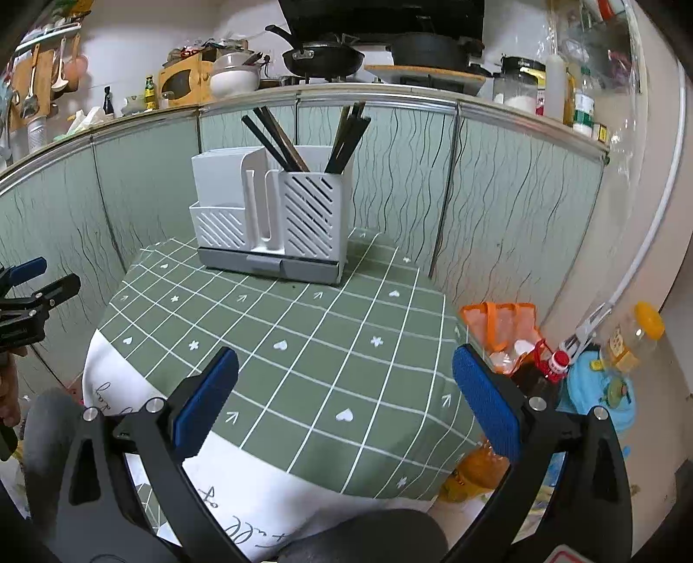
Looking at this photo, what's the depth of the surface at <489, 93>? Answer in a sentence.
Along the camera's viewing axis, the surface at <489, 93> is 78.3 centimeters out.
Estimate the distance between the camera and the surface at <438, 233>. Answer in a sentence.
The range from the camera to the surface at <438, 233> is 70.7 centimeters.
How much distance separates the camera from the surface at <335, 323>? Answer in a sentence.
The camera sees the surface at <335, 323> at a depth of 32.6 centimeters.
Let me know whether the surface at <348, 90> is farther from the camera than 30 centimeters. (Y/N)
Y
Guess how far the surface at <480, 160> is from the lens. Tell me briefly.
The depth of the surface at <480, 160> is 55.0 centimeters.
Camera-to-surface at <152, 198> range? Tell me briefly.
The surface at <152, 198> is at a depth of 72.8 centimeters.
